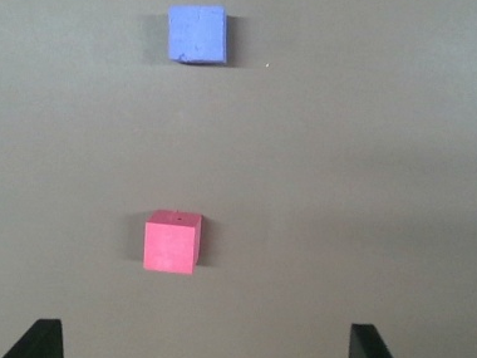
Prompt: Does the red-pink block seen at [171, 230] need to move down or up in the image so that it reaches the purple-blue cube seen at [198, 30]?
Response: Up

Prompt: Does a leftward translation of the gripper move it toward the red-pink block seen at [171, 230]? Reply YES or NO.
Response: YES

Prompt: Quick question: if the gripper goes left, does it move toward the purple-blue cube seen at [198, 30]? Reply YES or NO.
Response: YES

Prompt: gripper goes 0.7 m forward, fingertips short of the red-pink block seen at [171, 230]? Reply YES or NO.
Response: NO

